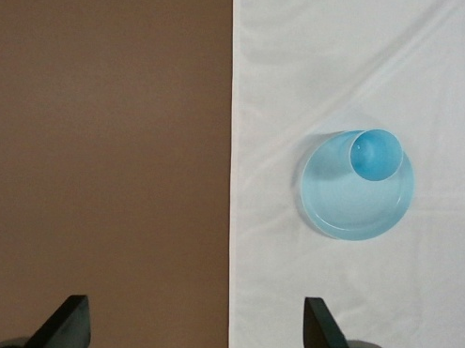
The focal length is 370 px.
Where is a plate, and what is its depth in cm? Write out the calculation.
Position in the image: (348, 206)
Edges: (306, 164), (404, 213)
Size in the image = sqrt((404 - 306)^2 + (213 - 164)^2) = 110 px
Real size ≈ 18.4 cm
Distance from the camera = focal length * real size / size in the image = 370 * 18.4 / 110 = 61.9 cm
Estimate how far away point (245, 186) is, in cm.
61.3
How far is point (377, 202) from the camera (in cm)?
60.6
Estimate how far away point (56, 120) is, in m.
0.608
